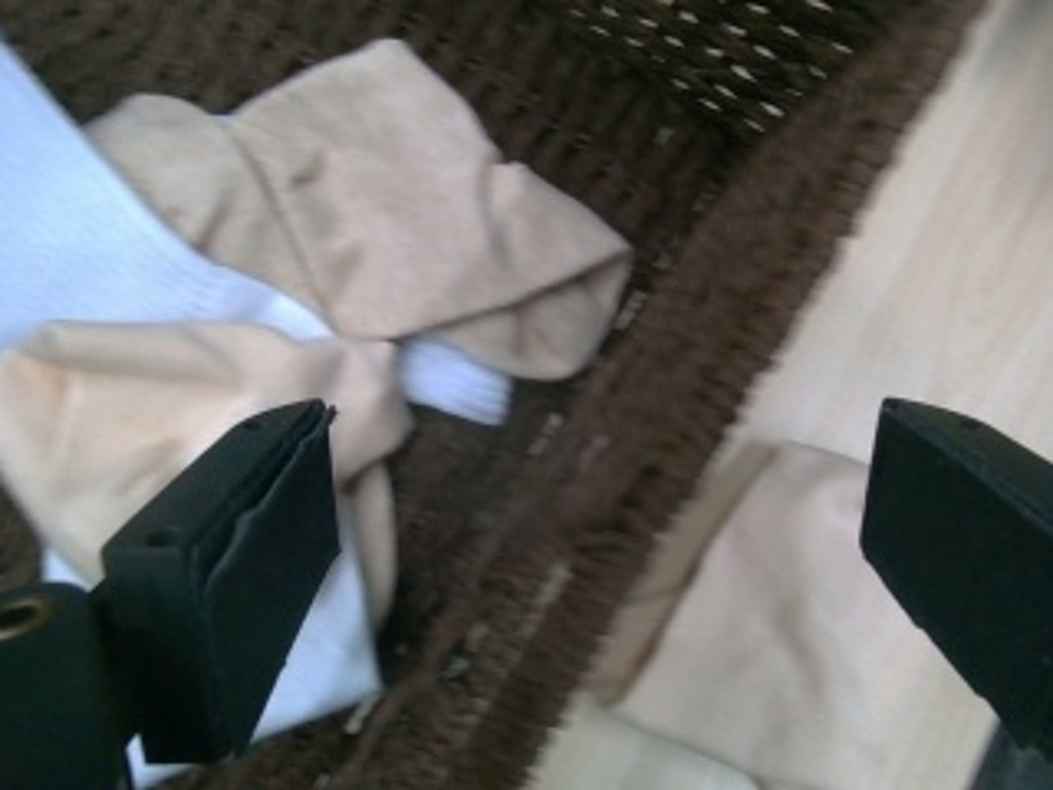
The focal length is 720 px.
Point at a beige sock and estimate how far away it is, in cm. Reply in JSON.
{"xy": [376, 212], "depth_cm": 20.7}
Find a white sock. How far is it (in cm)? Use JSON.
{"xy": [14, 248], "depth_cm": 17.7}
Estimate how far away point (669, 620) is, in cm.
23.0
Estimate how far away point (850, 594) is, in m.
0.240
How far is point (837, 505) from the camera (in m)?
0.240
